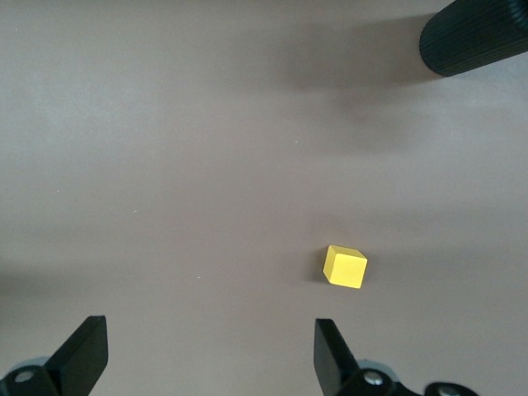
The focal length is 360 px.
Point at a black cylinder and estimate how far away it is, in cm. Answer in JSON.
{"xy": [479, 30], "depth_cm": 39.8}
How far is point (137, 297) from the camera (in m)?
0.602
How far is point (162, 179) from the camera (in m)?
0.569
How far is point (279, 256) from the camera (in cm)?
58.4
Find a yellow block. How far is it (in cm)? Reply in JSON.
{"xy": [343, 270], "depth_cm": 53.6}
